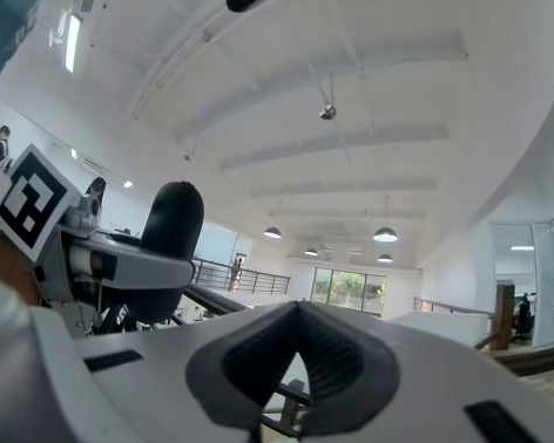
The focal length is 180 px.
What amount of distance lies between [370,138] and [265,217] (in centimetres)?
494.9

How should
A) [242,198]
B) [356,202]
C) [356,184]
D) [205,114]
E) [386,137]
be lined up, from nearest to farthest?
[386,137] → [205,114] → [356,184] → [356,202] → [242,198]

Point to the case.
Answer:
(168, 229)

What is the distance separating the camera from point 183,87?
270.2cm

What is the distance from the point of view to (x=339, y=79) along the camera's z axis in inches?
74.81

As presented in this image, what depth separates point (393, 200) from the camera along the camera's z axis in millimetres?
4392

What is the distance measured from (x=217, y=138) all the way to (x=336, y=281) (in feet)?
23.13

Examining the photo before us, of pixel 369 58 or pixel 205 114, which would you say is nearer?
pixel 369 58

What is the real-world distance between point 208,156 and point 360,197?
468.2 cm

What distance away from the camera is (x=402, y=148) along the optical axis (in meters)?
2.83

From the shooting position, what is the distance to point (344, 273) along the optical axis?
23.357ft

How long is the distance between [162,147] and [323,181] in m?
4.67

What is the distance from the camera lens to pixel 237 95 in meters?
2.76

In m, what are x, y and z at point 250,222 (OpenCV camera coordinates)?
(-1.017, 0.026, 6.795)

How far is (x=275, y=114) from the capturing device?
10.131ft

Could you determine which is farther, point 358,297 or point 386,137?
point 358,297

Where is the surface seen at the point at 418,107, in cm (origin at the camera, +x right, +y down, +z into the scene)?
(221.8, -185.5, 196.3)

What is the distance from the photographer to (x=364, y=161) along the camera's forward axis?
3.56 metres
